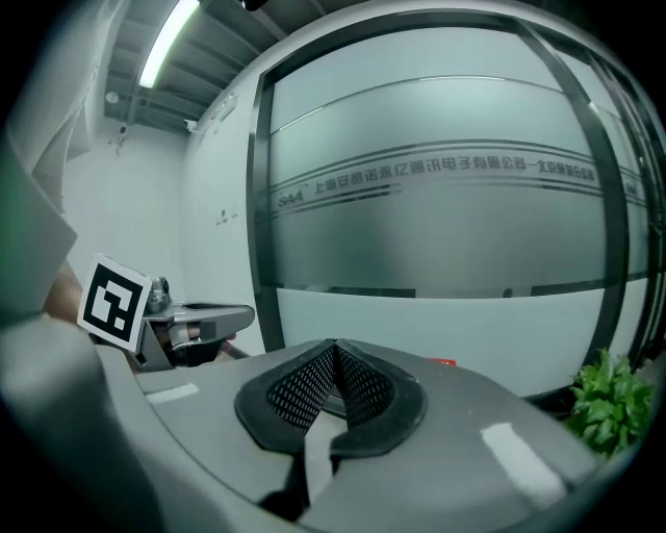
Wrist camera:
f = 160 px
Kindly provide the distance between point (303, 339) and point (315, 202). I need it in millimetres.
791 mm.
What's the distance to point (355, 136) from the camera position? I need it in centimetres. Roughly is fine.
64 cm.
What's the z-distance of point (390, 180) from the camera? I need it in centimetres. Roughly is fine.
61 cm.
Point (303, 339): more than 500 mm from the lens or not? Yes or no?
Yes.
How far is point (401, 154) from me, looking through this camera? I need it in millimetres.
572 mm.
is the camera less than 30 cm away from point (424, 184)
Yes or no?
No.
